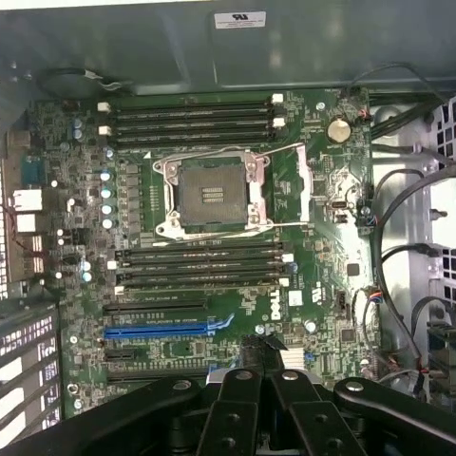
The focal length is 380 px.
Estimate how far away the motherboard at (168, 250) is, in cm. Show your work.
True size ≈ 29.1 cm
Endpoints: (32, 260), (367, 237)
Size in the image = √((367 − 32)² + (260 − 237)²) = 336 px
Distance from the camera = focal length × true size ÷ size in the image = 380 × 29.1 ÷ 336 = 32.9 cm
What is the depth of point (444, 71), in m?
0.311
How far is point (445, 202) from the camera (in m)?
0.252
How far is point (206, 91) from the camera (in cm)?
32.8
